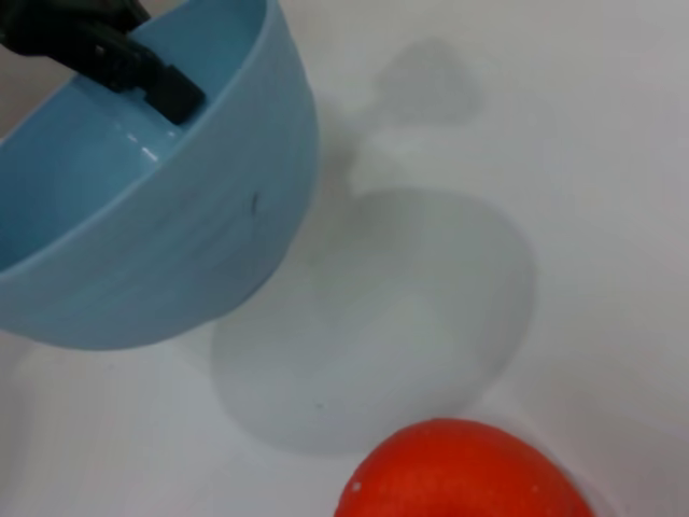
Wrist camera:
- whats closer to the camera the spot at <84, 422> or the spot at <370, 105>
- the spot at <84, 422>
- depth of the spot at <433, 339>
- 0.260 m
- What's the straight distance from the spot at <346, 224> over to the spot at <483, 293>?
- 0.089 m
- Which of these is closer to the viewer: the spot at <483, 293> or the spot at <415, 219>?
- the spot at <483, 293>
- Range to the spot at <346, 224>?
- 0.328 m
